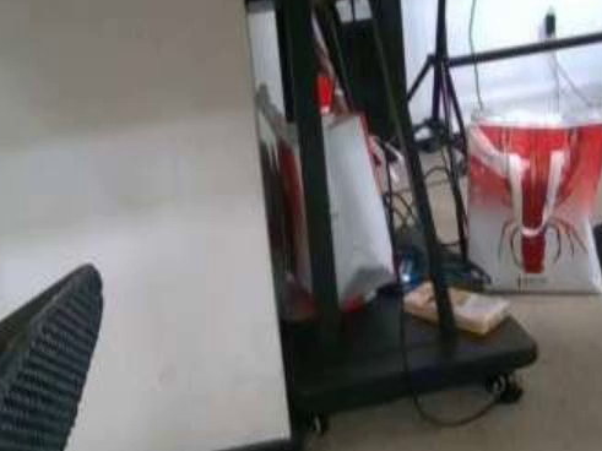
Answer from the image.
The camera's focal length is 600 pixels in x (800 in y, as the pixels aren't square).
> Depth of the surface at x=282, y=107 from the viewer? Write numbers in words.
One hundred twenty-eight centimetres
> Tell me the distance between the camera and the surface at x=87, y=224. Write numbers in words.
Eighty-five centimetres
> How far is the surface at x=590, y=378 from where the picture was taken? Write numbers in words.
One hundred five centimetres
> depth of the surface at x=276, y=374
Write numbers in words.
Ninety-one centimetres
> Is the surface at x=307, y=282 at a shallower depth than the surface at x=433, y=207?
Yes
